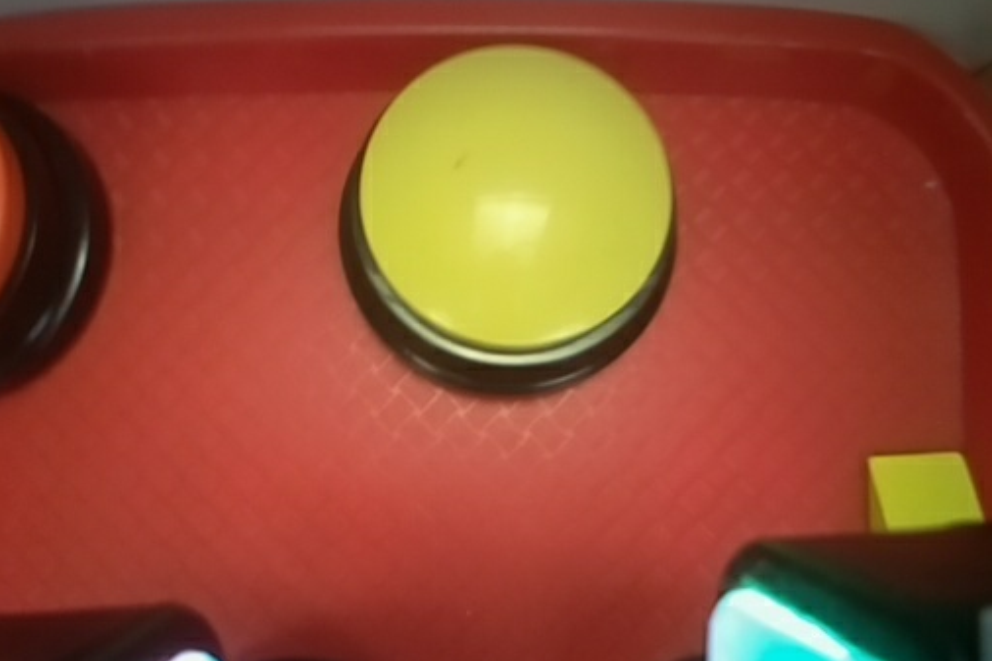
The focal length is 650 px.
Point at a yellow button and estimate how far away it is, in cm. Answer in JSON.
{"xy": [516, 195], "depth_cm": 13.9}
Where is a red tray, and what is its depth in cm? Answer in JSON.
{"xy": [228, 456], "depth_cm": 17.4}
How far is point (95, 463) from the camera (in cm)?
17.3
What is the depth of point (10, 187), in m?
0.145
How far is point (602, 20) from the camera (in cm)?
16.3
